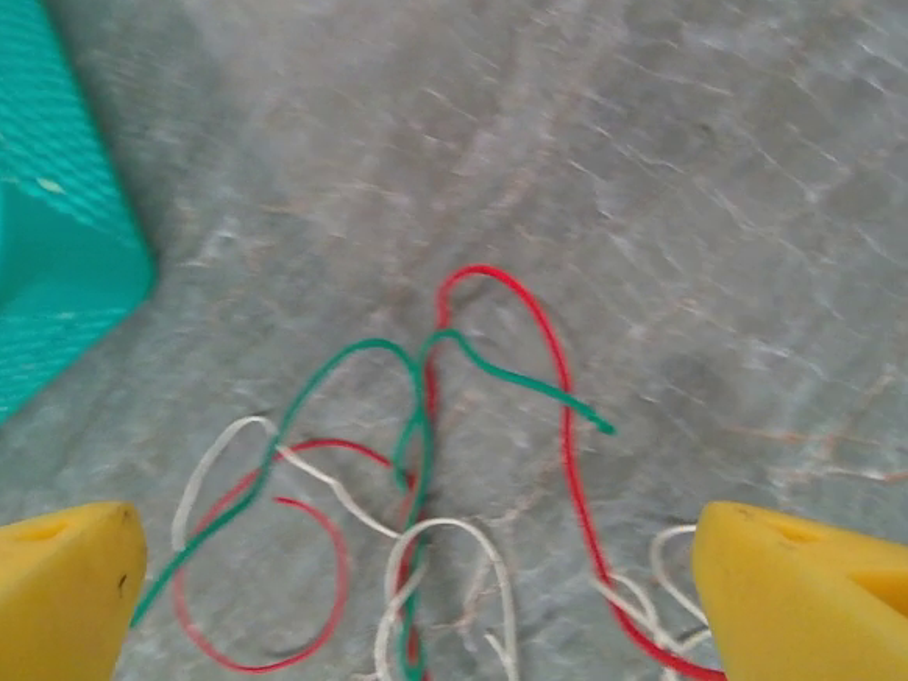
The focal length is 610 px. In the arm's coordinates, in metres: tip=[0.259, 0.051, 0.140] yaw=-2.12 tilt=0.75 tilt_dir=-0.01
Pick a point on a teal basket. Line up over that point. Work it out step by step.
Teal basket: at (28, 259)
Spot straight below the gripper: (576, 461)
Offset right in the image ≈ -0.161 m
Offset up in the image ≈ 0.067 m
Image right, in the arm's axes = (cos(yaw), sin(yaw)) = (cos(-2.12), sin(-2.12)) = (-0.522, -0.853)
Image up, in the arm's axes = (-sin(yaw), cos(yaw)) = (0.853, -0.522)
Move = offset right · image right + offset up · image up = -0.161 · (-0.522, -0.853) + 0.067 · (0.853, -0.522) = (0.141, 0.102) m
Target = tip + move = (0.259, 0.051) + (0.141, 0.102) = (0.400, 0.153) m
Distance to move = √(0.141² + 0.102²) = 0.174 m
Lined up already (within 0.02 m)? 0.174 ≥ 0.02, so no
